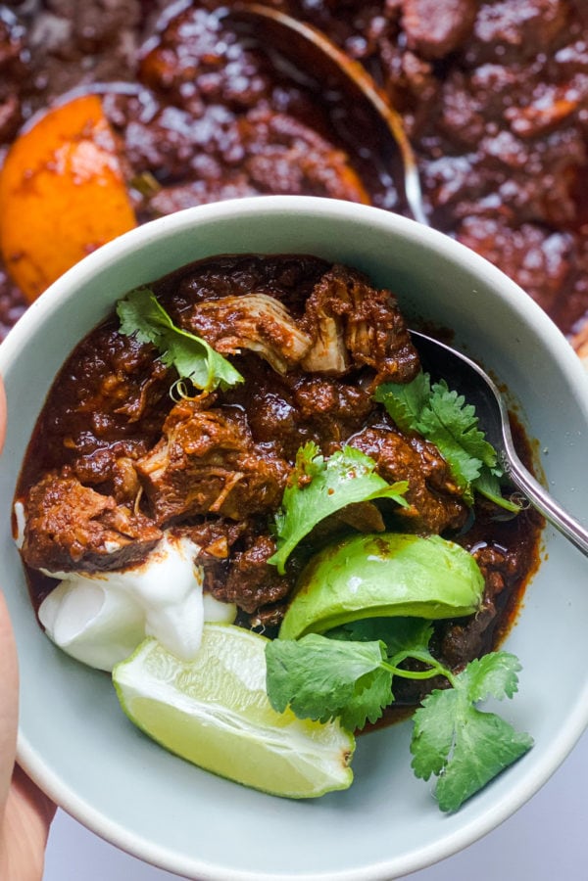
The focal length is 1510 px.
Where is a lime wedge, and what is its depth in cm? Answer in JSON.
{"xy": [230, 716], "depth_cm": 35.6}
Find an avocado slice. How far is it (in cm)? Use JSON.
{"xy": [383, 581], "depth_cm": 34.7}
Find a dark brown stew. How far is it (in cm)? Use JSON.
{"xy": [253, 443], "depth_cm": 35.6}
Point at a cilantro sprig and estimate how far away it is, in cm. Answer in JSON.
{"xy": [369, 687], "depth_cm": 34.5}
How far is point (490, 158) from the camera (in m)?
0.452
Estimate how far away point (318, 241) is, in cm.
34.8
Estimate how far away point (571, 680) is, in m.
0.347
